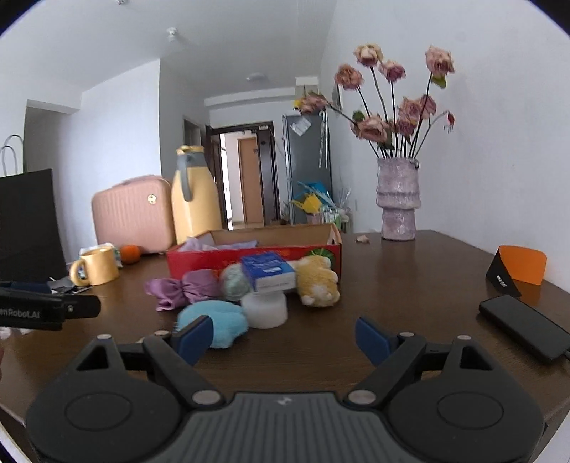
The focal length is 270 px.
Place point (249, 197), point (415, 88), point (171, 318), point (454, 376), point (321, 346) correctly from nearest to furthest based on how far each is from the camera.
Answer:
point (454, 376)
point (321, 346)
point (171, 318)
point (415, 88)
point (249, 197)

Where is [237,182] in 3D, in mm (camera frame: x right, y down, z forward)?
(-955, -1469, 5024)

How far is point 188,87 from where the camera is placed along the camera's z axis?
3257 mm

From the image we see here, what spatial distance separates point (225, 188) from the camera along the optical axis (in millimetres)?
4913

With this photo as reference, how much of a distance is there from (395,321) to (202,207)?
56.4 cm

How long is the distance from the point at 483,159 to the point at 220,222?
0.76 m

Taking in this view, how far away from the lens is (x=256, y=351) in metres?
0.28

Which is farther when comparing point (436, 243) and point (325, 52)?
point (325, 52)

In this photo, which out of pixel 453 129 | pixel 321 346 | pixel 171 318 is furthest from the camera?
pixel 453 129

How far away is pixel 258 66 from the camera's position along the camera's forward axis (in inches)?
118.73

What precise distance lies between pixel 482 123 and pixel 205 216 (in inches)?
31.32

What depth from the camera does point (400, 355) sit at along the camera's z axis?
7.5cm

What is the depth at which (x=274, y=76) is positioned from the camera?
3.41 m

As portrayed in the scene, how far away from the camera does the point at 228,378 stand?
0.776 feet

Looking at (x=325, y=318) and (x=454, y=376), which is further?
(x=325, y=318)

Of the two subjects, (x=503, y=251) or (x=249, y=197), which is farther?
(x=249, y=197)

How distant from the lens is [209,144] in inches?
165.84

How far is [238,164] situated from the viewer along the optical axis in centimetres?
493.2

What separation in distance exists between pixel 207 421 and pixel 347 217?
234.0 centimetres

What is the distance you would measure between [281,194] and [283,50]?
264.5cm

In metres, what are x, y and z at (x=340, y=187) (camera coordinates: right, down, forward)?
(0.569, -0.741, 2.687)

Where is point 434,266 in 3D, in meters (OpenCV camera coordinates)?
(0.304, 0.019, 0.485)

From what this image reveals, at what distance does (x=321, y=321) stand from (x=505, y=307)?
0.26 metres
